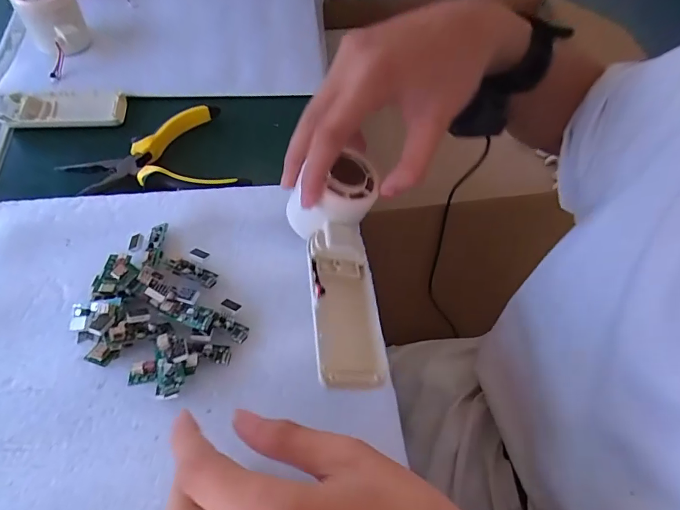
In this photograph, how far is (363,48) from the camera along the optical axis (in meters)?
0.251

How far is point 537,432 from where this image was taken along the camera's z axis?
30.5cm

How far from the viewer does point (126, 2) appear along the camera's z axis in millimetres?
495

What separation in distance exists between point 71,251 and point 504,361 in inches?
13.88

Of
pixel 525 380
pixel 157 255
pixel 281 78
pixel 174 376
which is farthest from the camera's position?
pixel 281 78

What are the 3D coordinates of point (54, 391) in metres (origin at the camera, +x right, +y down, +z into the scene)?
(-0.168, 0.080, 0.241)

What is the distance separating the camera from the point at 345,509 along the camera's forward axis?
151 millimetres

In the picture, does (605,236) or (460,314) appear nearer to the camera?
(605,236)

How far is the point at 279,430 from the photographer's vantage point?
0.630 ft

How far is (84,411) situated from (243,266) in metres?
0.128

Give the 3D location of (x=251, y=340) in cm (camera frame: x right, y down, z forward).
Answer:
(-5.7, 5.5, 26.4)

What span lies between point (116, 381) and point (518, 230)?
0.376 meters

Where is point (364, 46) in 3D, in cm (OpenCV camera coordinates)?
(1.5, -12.8, 25.2)

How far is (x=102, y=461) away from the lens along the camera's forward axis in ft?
0.731

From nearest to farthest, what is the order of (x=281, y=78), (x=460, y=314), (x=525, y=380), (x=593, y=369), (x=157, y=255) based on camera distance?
(x=593, y=369) < (x=157, y=255) < (x=525, y=380) < (x=460, y=314) < (x=281, y=78)

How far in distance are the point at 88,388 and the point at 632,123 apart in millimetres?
378

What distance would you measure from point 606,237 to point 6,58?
0.588 metres

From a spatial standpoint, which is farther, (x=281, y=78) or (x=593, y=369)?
(x=281, y=78)

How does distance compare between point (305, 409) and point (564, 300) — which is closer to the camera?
point (305, 409)

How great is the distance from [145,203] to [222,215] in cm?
6.1

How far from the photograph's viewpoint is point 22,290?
27.4 cm

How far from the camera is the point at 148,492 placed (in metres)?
0.217

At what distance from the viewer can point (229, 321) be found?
26.6cm
